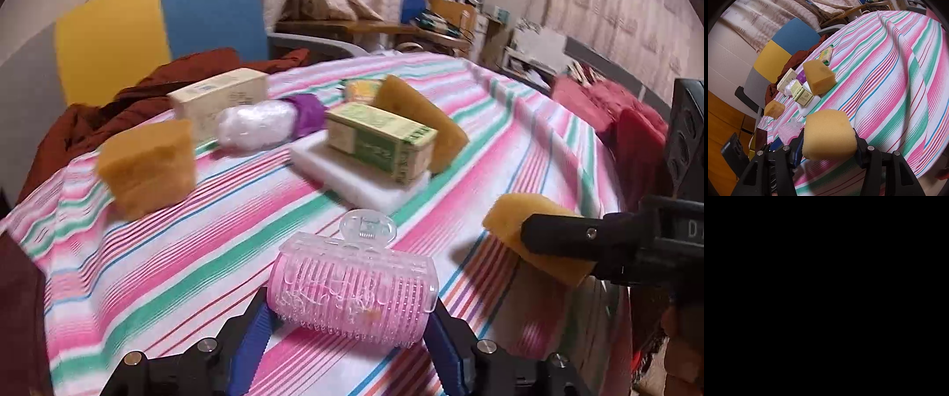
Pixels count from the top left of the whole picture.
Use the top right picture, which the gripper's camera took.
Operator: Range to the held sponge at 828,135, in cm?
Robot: 8.3 cm.
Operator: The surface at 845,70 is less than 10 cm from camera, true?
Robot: No.
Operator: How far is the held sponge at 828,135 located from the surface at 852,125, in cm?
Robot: 5.5 cm.
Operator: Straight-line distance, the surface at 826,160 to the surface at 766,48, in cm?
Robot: 113.2 cm.
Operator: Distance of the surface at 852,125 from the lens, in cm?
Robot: 12.6 cm.
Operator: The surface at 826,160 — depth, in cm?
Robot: 12.2 cm.
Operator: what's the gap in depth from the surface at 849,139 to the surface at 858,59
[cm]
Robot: 10.0 cm.
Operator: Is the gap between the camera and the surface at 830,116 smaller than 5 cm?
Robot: No.
